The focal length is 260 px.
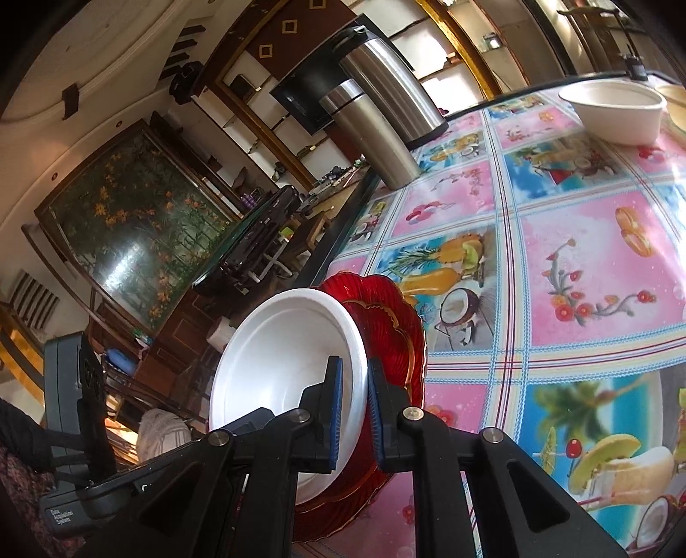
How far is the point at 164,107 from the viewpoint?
7.266ft

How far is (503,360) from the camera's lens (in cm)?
12.8

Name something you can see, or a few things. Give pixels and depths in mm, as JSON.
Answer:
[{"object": "table", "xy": [558, 241], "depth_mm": 145}]

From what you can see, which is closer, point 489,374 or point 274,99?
point 489,374

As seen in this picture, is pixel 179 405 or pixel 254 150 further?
pixel 254 150

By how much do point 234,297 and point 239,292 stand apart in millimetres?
74

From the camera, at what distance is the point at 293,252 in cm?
157.8

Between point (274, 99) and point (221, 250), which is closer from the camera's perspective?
point (221, 250)

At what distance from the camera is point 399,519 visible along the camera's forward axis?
0.100 meters

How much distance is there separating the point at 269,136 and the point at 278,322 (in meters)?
3.022

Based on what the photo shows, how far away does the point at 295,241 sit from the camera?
1.660 metres

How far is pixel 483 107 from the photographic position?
0.426 metres

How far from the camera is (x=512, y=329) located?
0.136 metres

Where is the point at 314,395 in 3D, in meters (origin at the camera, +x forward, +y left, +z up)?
(0.094, 0.013, -0.037)

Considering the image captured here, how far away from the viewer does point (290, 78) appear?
181.0cm

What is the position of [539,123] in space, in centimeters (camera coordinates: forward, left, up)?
(24.9, -27.8, 25.2)

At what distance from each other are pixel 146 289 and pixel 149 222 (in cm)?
77.0

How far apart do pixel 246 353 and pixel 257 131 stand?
3.091 meters
